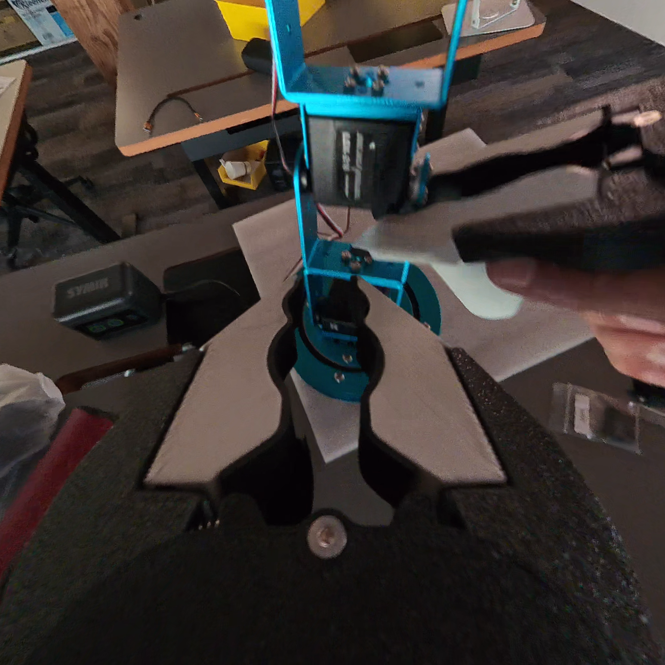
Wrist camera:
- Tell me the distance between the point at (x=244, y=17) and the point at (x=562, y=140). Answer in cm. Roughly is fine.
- 122 cm.
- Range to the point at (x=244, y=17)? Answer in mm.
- 947 mm.
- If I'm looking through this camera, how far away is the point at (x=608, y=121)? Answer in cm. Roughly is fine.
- 12 cm.
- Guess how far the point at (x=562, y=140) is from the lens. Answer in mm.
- 126 mm.
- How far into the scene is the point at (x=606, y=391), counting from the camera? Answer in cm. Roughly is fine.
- 29 cm.
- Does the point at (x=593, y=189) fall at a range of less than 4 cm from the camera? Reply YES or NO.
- NO.
